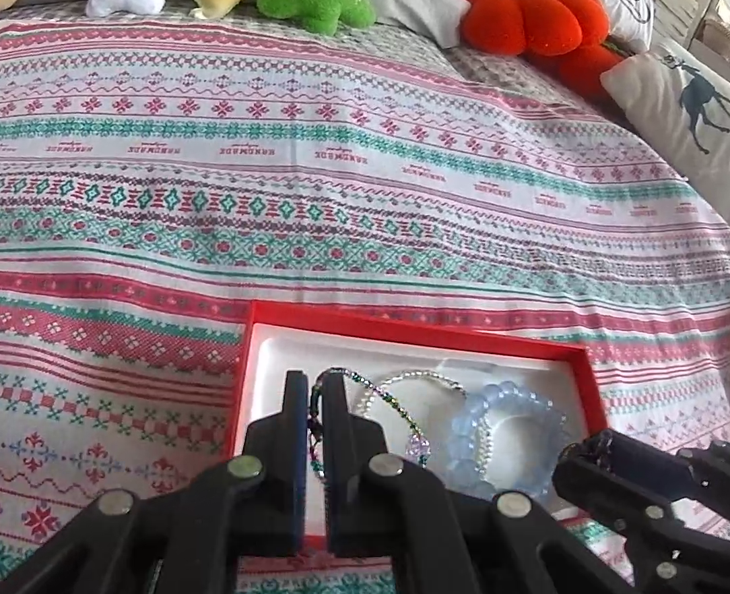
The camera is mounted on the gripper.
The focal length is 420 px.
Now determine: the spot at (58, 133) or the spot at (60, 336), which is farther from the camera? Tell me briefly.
The spot at (58, 133), by depth.

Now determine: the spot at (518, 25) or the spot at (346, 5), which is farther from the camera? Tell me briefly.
The spot at (518, 25), by depth.

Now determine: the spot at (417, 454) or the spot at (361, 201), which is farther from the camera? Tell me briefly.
The spot at (361, 201), by depth.

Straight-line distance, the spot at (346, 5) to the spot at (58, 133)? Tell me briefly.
~40.9 cm

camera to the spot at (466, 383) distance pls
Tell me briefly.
The camera is 19.1 cm from the spot at (466, 383).

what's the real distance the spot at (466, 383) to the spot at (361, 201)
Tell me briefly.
Around 15.1 cm.

